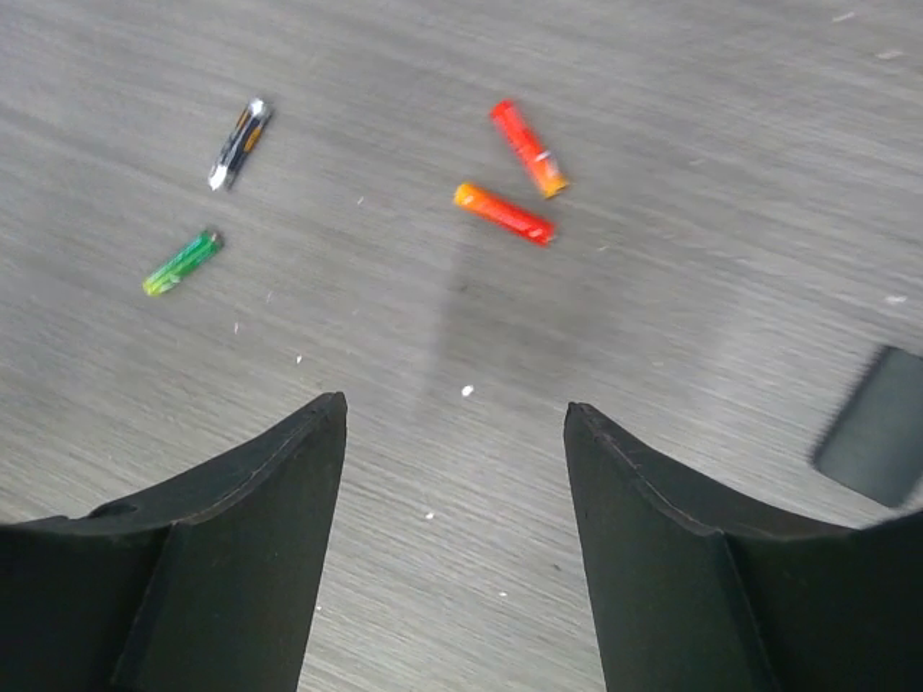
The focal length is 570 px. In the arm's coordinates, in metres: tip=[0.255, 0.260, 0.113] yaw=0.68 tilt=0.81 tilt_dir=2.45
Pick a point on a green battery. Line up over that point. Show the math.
Green battery: at (206, 244)
Going straight down, the gripper lands at: (503, 367)
Error right in the image ≈ -0.134 m
Error up in the image ≈ 0.055 m
Image right, in the arm's axes = (cos(yaw), sin(yaw)) = (cos(0.68), sin(0.68)) = (0.778, 0.629)
Image up, in the arm's axes = (-sin(yaw), cos(yaw)) = (-0.629, 0.778)
Move = error right · image right + error up · image up = -0.134 · (0.778, 0.629) + 0.055 · (-0.629, 0.778) = (-0.139, -0.041) m
Goal = tip + move = (0.255, 0.260) + (-0.139, -0.041) = (0.116, 0.219) m
Length of the move = √((-0.139)² + (-0.041)²) = 0.145 m
Lined up to begin with (within 0.02 m)? 0.145 ≥ 0.02, so no
